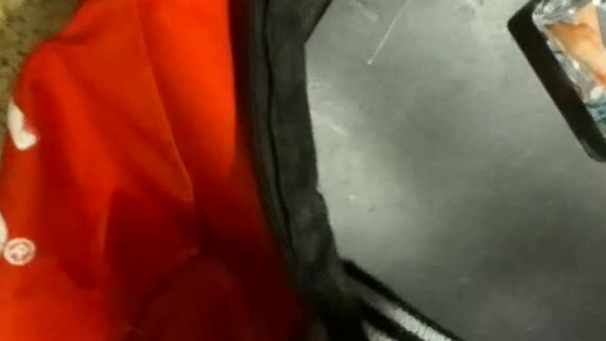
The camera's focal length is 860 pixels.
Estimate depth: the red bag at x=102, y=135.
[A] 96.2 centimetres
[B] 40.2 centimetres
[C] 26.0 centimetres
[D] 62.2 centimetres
C
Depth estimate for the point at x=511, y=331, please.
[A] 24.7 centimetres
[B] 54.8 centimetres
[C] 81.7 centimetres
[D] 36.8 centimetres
D
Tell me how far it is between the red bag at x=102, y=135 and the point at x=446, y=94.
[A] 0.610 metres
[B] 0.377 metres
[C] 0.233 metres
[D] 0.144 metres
D
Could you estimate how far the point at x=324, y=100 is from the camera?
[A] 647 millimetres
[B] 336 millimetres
B
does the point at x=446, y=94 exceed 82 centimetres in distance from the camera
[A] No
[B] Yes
A
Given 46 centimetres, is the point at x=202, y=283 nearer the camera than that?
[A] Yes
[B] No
A
